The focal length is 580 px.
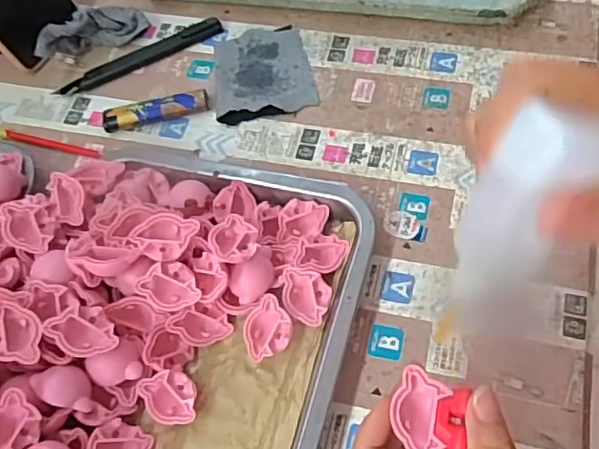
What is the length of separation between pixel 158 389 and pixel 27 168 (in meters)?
0.20

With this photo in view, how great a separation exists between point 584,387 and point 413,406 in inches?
5.07

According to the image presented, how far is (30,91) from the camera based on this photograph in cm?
48.7

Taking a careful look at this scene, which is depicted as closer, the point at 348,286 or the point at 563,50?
the point at 348,286

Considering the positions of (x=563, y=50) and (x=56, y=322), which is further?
(x=563, y=50)

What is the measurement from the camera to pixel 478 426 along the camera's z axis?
0.23 m

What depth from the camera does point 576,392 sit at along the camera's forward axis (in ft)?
1.03

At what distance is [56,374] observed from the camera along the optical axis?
0.33 metres

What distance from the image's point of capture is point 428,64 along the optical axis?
44.7cm

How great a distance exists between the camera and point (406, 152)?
40.9 cm

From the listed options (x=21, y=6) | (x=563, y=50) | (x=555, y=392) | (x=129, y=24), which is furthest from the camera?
(x=21, y=6)

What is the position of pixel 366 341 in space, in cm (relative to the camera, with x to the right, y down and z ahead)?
(4.1, 7.1, 35.0)

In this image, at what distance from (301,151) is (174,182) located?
9.3 cm

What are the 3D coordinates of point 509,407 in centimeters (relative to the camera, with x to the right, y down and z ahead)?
(11.7, 10.2, 31.7)

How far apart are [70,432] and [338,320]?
159mm

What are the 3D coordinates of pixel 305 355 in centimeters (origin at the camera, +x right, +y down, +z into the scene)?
(0.4, 7.8, 34.6)

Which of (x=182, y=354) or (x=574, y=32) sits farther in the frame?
(x=574, y=32)

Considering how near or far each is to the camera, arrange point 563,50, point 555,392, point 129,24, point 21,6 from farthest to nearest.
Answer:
1. point 21,6
2. point 129,24
3. point 563,50
4. point 555,392

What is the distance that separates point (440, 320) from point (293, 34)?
0.879 feet

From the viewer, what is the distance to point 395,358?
34.0 cm

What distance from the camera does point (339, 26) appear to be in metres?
0.48

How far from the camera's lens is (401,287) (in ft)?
1.19

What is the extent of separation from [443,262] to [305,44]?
0.721ft
